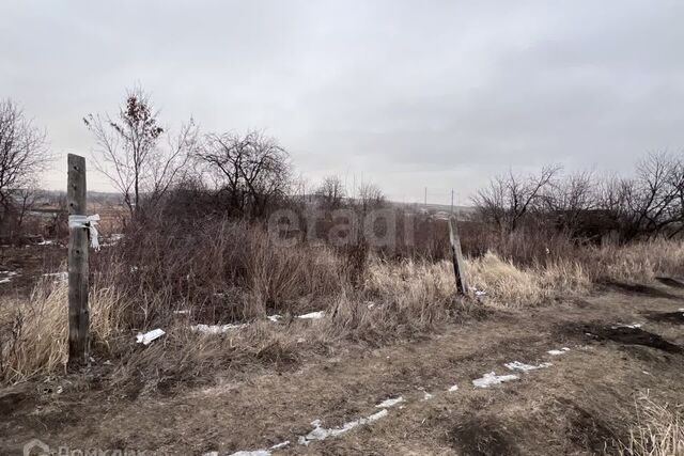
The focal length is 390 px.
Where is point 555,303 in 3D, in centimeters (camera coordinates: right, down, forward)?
(363, 129, 662)

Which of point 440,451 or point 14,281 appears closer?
point 440,451

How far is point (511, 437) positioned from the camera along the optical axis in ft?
8.50

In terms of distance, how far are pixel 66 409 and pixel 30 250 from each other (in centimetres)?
1096

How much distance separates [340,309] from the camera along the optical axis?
4.82m

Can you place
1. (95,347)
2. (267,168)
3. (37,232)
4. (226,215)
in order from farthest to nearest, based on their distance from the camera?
(37,232)
(267,168)
(226,215)
(95,347)

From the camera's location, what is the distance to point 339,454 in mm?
2365

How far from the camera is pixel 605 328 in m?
5.32

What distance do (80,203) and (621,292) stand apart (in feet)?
29.9

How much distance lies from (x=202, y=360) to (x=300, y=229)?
6.62 m

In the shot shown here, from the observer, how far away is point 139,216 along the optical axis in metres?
5.89

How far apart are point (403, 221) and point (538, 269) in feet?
13.9

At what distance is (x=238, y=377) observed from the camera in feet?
11.0

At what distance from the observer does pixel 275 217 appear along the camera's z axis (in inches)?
418

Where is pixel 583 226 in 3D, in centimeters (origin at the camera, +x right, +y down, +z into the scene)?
(795, -4, 1284)

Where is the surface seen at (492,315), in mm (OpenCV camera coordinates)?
(2201, 1285, 5707)

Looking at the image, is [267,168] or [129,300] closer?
[129,300]

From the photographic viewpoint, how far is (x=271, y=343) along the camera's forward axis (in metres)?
3.87

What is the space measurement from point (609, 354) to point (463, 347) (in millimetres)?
1585

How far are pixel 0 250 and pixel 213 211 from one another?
618cm

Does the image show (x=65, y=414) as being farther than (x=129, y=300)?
No

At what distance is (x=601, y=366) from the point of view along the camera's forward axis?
12.7 ft

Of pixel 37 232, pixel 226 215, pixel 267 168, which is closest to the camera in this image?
pixel 226 215
